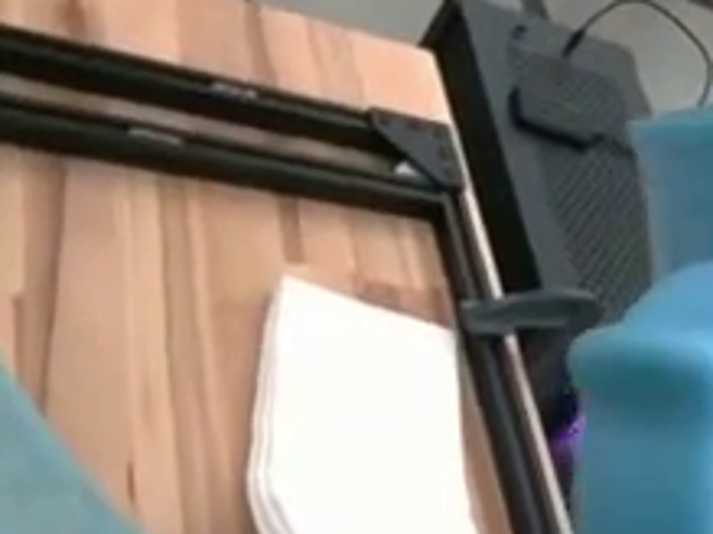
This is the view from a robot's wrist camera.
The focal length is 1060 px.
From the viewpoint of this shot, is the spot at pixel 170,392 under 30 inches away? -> Yes.
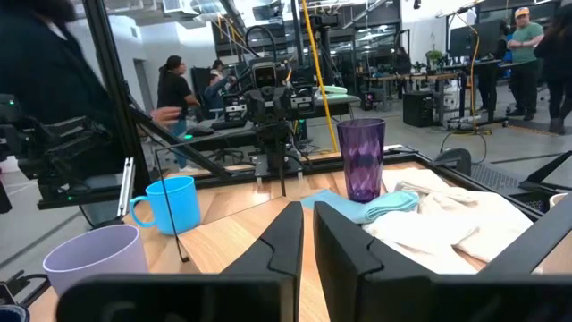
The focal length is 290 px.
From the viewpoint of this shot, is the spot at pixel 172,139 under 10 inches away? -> No.
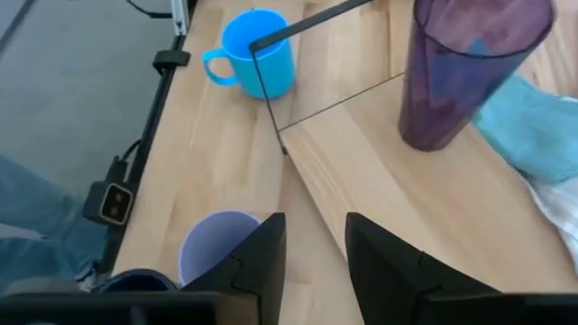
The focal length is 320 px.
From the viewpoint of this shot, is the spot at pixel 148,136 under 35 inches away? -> Yes.
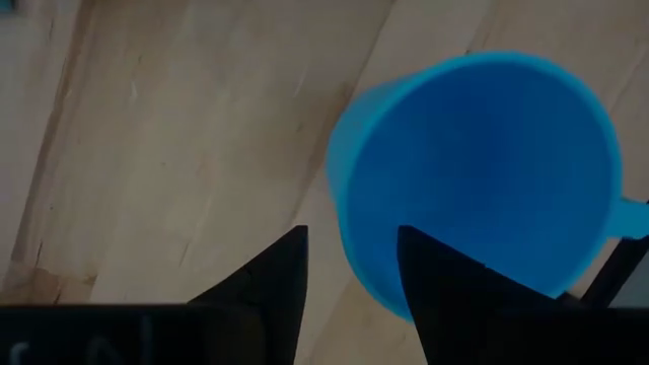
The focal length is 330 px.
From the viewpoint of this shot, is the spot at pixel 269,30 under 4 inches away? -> No.
